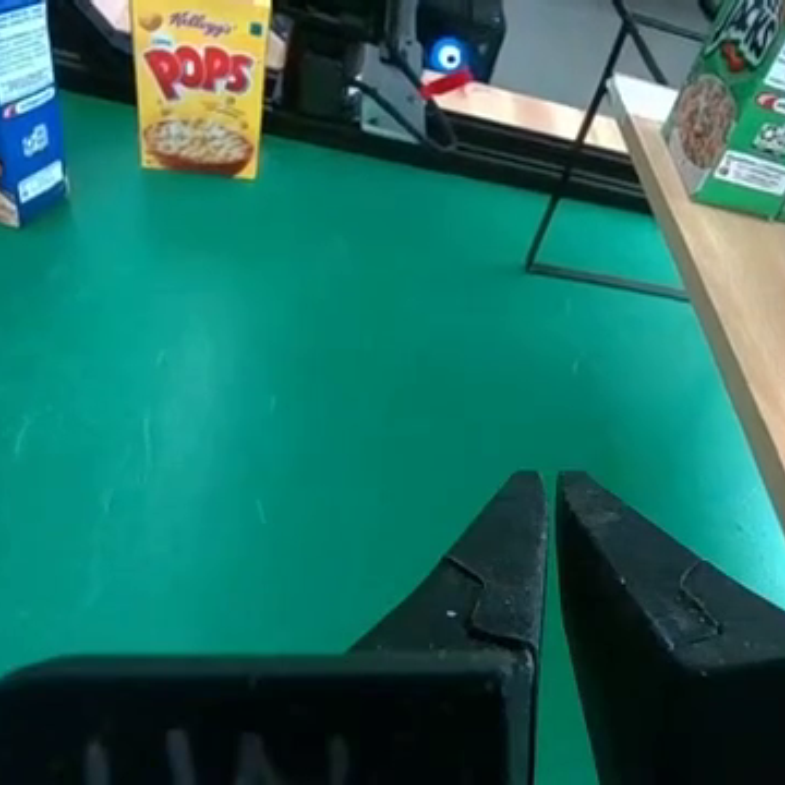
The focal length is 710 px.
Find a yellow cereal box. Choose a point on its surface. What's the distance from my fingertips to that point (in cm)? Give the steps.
Where the fingertips would meet: at (562, 510), depth ≈ 10.9 cm
Yellow cereal box: at (197, 40), depth ≈ 41.0 cm
Ahead = object depth − fingertip depth = 41.0 − 10.9 = 30.1 cm
Right of the fingertips ≈ -18.3 cm
Down from the fingertips ≈ -22.2 cm
Distance = √(ahead² + right² + down²) = √(30.1² + (-18.3)² + (-22.2)²) = 41.6 cm
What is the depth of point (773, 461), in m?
0.230
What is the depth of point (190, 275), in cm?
41.0
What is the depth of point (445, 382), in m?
0.411
